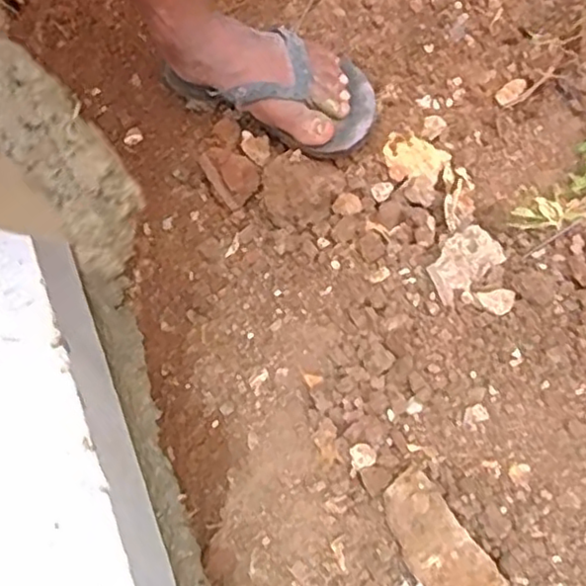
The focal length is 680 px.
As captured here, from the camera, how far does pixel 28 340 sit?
1.701ft

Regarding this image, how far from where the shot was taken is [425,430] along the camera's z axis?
49.4 centimetres

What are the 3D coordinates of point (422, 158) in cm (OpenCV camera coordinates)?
(11.6, -12.1, 61.3)

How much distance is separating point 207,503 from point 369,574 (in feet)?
0.582

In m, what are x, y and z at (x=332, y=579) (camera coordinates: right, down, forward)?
(0.026, 0.193, 0.473)

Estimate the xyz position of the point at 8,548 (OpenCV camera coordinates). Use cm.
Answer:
(-19.3, 17.3, 46.2)

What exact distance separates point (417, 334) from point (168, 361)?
0.249 metres

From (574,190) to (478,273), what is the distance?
99 millimetres

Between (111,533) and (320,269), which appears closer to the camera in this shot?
(111,533)

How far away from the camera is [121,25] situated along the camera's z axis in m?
0.796

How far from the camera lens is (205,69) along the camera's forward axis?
0.645m

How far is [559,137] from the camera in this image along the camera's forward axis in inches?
23.46

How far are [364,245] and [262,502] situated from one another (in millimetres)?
226

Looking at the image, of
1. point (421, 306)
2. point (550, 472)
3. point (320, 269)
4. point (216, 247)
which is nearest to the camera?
point (550, 472)

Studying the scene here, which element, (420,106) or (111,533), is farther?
(420,106)

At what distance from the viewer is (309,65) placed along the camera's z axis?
0.636m

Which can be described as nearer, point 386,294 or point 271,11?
point 386,294

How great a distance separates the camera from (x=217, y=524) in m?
0.569

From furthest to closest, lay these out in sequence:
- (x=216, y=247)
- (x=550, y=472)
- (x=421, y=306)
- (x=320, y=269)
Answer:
1. (x=216, y=247)
2. (x=320, y=269)
3. (x=421, y=306)
4. (x=550, y=472)

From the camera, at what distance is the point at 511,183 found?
603mm

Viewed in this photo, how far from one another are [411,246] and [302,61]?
21.2 cm

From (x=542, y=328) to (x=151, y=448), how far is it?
34.9 centimetres

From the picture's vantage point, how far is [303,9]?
0.720 meters
